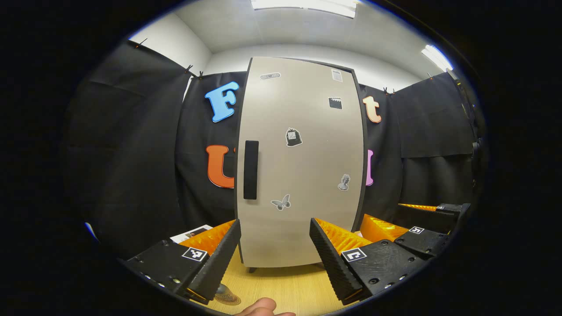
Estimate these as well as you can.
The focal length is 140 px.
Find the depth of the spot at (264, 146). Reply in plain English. Roughly 34.4 centimeters from the viewpoint.
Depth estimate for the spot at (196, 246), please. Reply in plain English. Maybe 7.4 centimeters.
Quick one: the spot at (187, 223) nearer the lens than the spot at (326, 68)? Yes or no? no
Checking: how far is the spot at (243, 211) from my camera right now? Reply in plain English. Estimated at 33.6 centimeters.
